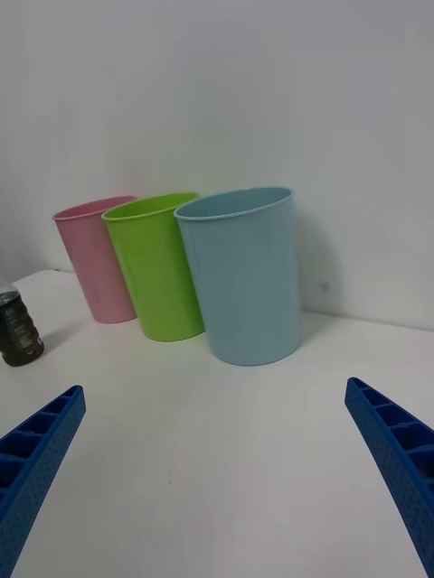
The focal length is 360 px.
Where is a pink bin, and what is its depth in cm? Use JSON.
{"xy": [94, 261], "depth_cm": 65.2}
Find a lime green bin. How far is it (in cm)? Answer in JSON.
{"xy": [156, 267], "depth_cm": 55.0}
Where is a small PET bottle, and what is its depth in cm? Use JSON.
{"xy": [15, 327], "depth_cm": 60.5}
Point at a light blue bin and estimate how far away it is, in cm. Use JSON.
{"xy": [247, 276], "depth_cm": 44.5}
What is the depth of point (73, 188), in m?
0.849
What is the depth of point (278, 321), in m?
0.485
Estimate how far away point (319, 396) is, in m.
0.426
